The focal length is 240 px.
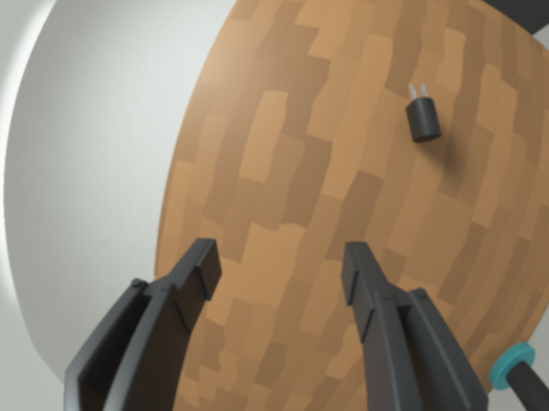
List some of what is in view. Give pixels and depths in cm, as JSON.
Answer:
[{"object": "charger", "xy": [423, 116], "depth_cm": 16.0}]

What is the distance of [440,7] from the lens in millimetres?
165

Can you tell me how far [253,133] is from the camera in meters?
0.234

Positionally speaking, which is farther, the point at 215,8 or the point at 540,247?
the point at 215,8

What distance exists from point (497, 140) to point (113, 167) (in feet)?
4.863

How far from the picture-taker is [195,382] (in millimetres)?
295

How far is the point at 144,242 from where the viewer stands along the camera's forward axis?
1.088m

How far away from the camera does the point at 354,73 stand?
20.4cm

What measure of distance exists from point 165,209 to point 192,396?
0.326 metres

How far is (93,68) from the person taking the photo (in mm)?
1137

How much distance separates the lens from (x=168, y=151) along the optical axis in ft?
3.297

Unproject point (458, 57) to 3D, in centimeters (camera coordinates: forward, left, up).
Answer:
(17.0, -19.5, 17.5)

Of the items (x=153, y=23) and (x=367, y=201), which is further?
(x=153, y=23)

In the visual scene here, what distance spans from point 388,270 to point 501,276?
156 millimetres

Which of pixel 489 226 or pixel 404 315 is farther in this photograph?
pixel 489 226

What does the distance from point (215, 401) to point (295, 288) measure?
275 mm

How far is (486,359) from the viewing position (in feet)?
0.597

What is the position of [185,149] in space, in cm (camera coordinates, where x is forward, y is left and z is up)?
(25.4, 10.2, 6.5)
